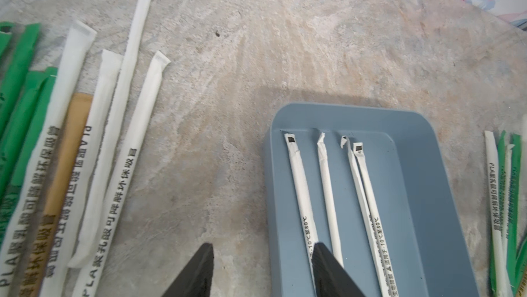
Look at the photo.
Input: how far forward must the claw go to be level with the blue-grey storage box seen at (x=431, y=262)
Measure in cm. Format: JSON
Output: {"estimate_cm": 5.9}
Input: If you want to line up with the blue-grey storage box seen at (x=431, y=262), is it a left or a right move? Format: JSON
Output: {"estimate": "right"}
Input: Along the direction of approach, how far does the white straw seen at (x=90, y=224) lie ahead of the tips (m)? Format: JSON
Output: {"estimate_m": 0.031}
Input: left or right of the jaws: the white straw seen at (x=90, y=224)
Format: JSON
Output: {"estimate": "left"}
